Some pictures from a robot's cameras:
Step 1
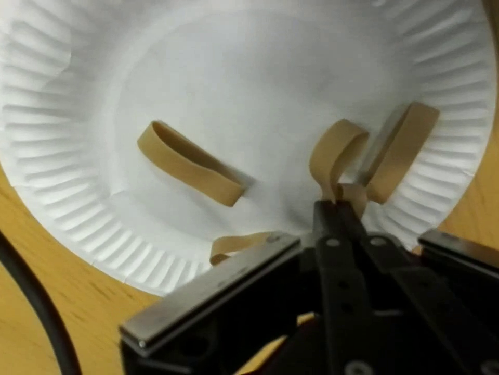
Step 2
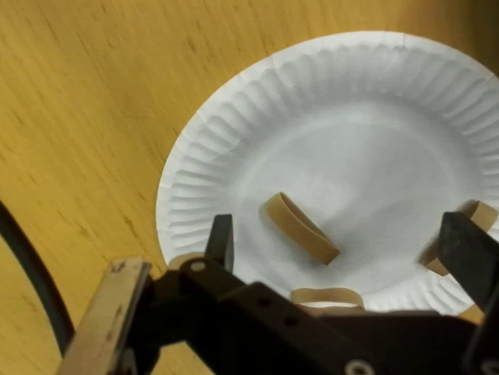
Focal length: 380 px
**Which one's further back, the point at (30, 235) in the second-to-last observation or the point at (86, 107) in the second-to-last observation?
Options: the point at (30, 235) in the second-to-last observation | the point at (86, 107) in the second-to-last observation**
the point at (30, 235) in the second-to-last observation

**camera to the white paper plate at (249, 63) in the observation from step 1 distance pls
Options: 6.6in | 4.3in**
6.6in

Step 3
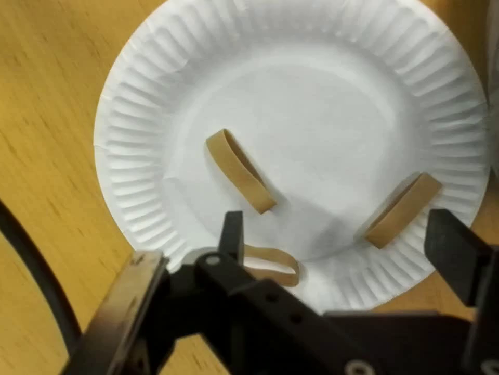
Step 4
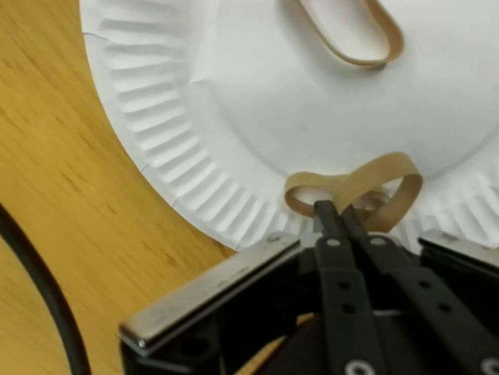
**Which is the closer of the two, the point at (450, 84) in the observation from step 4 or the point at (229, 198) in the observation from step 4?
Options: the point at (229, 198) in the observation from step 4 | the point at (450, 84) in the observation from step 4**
the point at (450, 84) in the observation from step 4

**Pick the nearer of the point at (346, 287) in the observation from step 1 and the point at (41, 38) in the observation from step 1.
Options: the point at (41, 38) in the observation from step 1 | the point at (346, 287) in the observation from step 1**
the point at (346, 287) in the observation from step 1

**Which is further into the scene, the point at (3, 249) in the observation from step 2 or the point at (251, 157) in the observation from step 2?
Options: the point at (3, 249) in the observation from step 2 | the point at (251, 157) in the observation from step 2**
the point at (3, 249) in the observation from step 2

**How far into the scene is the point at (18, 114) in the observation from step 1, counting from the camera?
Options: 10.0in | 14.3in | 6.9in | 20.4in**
6.9in

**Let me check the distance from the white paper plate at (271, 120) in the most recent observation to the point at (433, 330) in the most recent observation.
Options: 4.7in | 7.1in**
4.7in

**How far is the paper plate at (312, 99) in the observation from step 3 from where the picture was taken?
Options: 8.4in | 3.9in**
8.4in

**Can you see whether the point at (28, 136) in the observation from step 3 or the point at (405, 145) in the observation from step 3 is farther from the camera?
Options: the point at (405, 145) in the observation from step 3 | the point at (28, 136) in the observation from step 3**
the point at (28, 136) in the observation from step 3

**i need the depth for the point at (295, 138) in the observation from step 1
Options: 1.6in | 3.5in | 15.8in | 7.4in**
7.4in

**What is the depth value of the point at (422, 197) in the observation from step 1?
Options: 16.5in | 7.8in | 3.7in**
7.8in

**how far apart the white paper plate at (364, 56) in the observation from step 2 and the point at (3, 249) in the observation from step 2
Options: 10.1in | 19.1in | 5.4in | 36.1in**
10.1in

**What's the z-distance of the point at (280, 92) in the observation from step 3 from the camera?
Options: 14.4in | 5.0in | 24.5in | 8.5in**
8.5in

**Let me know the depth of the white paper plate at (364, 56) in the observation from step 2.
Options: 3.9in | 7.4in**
7.4in

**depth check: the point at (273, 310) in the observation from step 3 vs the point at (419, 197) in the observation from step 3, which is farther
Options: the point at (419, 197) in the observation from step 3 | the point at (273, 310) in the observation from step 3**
the point at (419, 197) in the observation from step 3

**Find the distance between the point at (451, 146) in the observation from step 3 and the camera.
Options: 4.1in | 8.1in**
8.1in

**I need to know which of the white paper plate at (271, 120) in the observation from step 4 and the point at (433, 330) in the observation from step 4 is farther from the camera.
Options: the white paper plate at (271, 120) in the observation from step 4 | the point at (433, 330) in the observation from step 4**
the white paper plate at (271, 120) in the observation from step 4

